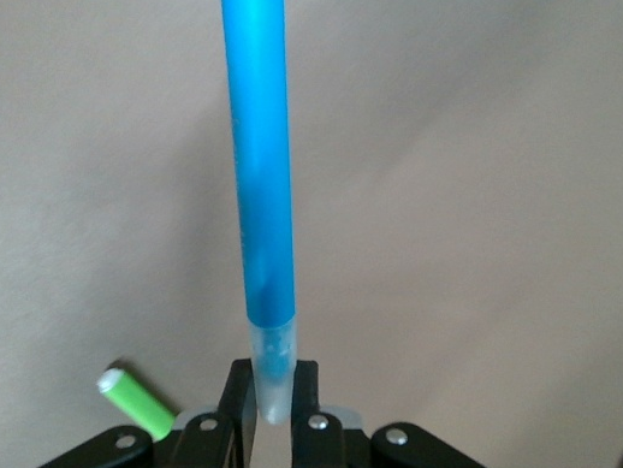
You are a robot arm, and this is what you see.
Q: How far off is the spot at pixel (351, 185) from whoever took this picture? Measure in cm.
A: 27 centimetres
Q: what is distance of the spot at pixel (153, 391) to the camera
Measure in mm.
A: 291 millimetres
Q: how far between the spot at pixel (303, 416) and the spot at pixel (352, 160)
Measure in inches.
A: 7 inches
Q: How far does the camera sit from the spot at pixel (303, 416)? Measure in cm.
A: 12 centimetres
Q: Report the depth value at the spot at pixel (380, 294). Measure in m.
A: 0.30 metres
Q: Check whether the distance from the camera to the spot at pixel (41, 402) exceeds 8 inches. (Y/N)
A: Y
